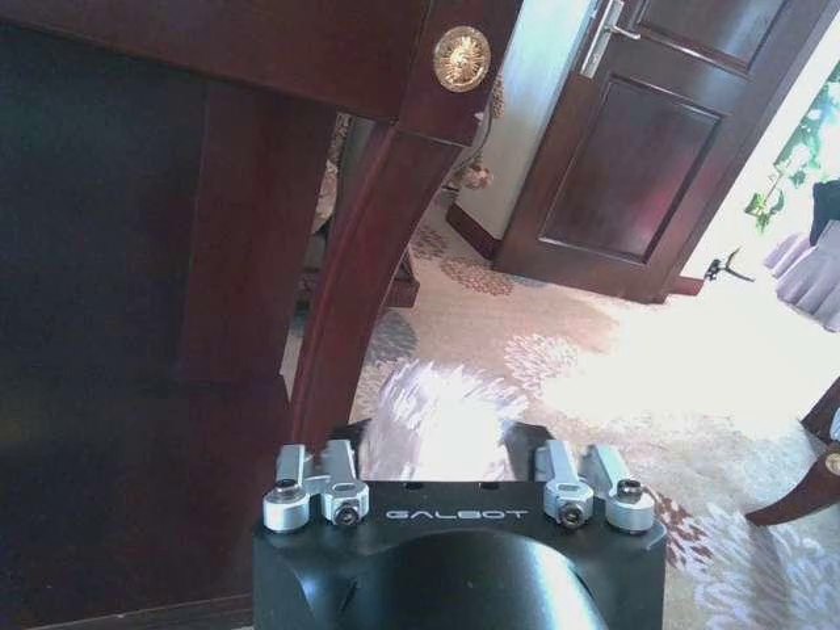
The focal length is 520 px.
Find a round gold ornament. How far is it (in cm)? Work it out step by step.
Position in the image: (462, 58)
Edges: (432, 59), (490, 59)
Size in pixels = 490 - 432 = 58 px
Real size ≈ 4.3 cm
Depth = focal length * real size / size in pixels = 520 * 4.3 / 58 = 38.6 cm
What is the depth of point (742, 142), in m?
1.87
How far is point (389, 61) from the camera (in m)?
0.35
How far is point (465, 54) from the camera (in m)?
0.36
